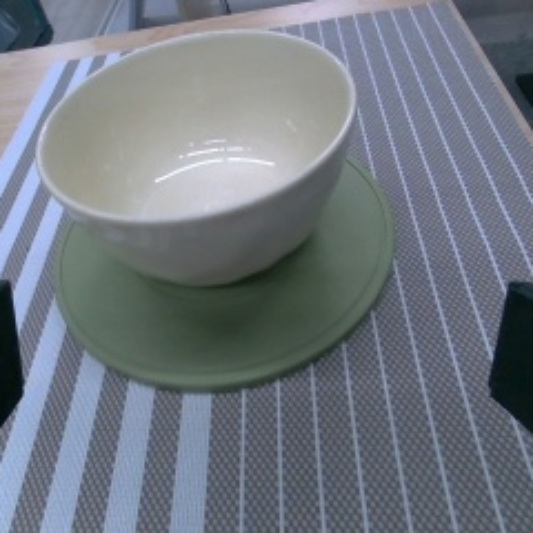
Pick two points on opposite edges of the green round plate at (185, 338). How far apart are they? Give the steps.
True span ~ 14.1 cm
Edges: (70, 326), (392, 251)
Span in the image = sqrt((392 - 70)**2 + (326 - 251)**2) = 331 px
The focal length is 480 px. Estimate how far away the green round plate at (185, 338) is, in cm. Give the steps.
Distance from the camera = focal length * true span / span in the image = 480 * 14.1 / 331 = 20.4 cm
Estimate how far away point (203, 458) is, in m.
0.17
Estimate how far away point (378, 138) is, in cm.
25.8
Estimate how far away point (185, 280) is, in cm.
18.3
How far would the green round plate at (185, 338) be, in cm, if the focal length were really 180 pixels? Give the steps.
Distance from the camera = focal length * true span / span in the image = 180 * 14.1 / 331 = 7.7 cm
